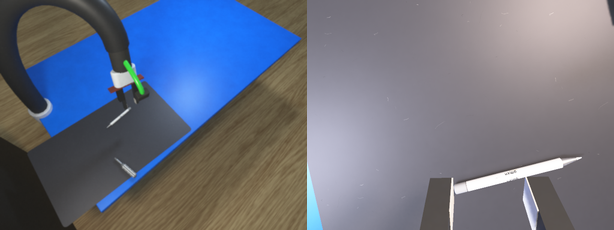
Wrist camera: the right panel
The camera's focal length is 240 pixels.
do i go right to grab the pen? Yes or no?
Yes
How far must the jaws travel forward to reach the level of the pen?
For the fingertips to be even with the pen, the arm must advance 0.097 meters.
